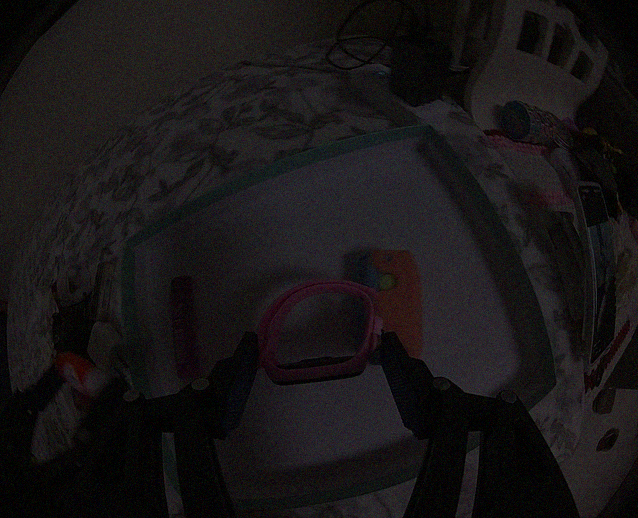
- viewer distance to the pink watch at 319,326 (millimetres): 158
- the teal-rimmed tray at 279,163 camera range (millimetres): 169
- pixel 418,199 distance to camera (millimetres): 176
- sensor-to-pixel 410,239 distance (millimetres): 167
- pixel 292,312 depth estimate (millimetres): 163
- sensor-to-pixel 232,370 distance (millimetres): 86
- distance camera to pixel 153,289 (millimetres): 184
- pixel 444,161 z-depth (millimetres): 168
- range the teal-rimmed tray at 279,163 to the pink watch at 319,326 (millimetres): 122
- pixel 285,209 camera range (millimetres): 186
